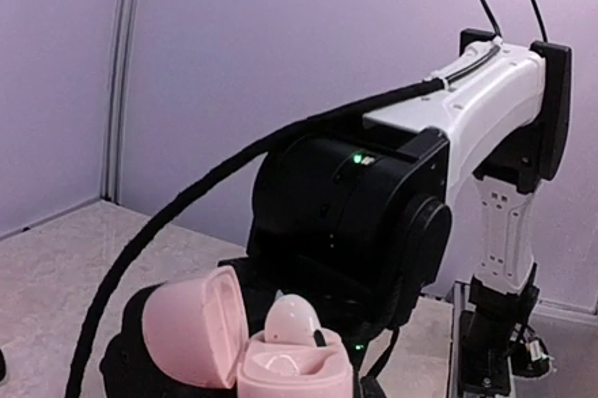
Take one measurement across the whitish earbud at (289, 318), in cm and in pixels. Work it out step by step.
Actual size ≈ 1.1 cm
Edges: (266, 317), (318, 321)
Apparent size = √((318 − 266)² + (321 − 317)²) = 52 px
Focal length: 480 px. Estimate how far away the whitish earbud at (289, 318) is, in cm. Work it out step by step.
Distance = focal length × actual size ÷ apparent size = 480 × 1.1 ÷ 52 = 10.2 cm
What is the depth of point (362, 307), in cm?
19.4
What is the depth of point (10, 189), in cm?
74.2
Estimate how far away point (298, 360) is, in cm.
8.0
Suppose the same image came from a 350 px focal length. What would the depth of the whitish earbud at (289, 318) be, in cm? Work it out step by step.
Distance = focal length × actual size ÷ apparent size = 350 × 1.1 ÷ 52 = 7.4 cm
